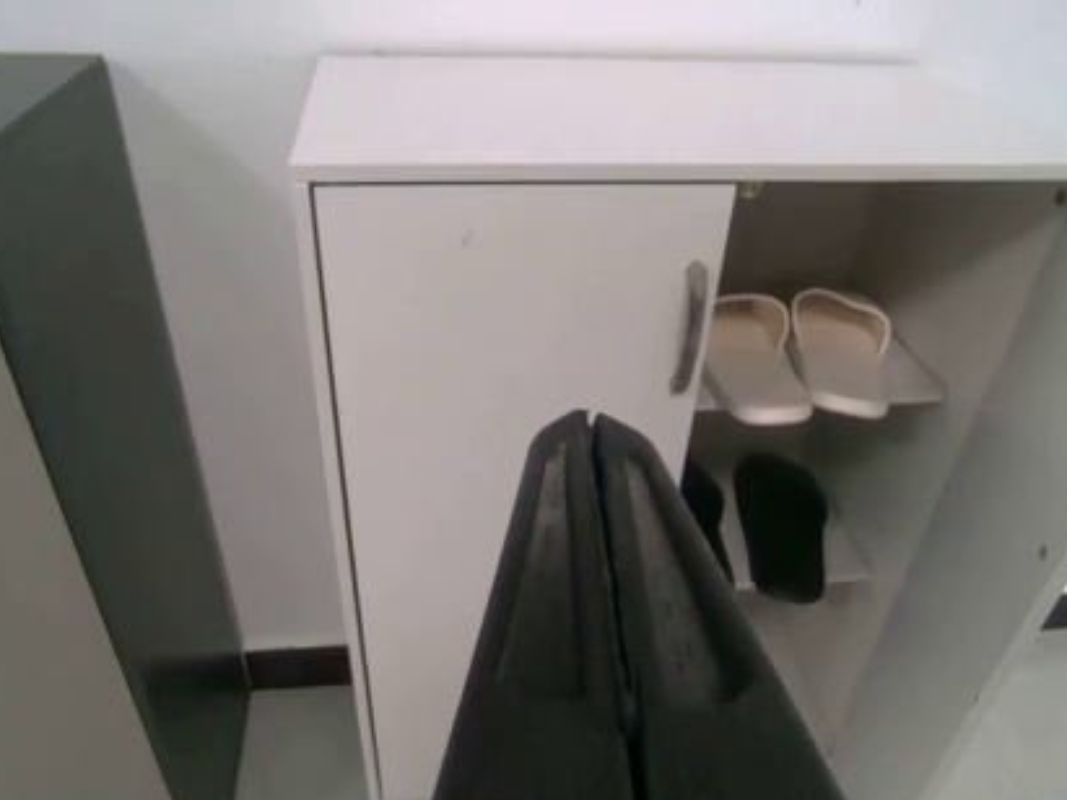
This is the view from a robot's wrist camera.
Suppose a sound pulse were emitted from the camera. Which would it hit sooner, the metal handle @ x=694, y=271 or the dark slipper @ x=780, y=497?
The metal handle.

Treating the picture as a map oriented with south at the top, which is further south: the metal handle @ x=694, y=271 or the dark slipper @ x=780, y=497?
The metal handle.

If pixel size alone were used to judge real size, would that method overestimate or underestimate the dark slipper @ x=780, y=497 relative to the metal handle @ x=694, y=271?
Underestimate.

